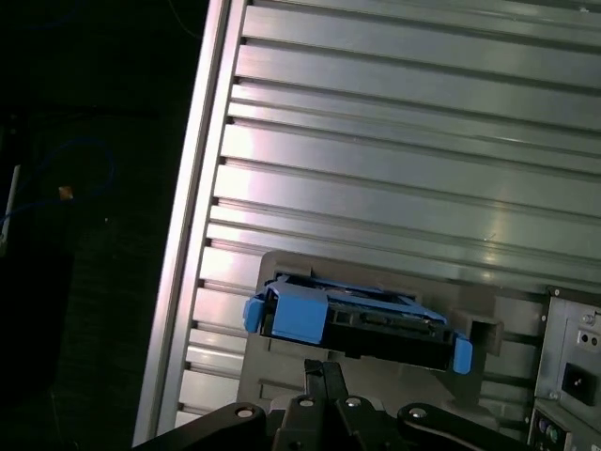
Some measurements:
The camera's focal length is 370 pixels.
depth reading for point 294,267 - 33.1 cm
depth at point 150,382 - 35.3 cm
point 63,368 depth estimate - 117.8 cm
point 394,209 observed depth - 35.0 cm
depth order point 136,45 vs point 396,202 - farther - Point 136,45
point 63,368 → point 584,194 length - 140.7 cm
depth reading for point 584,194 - 34.3 cm
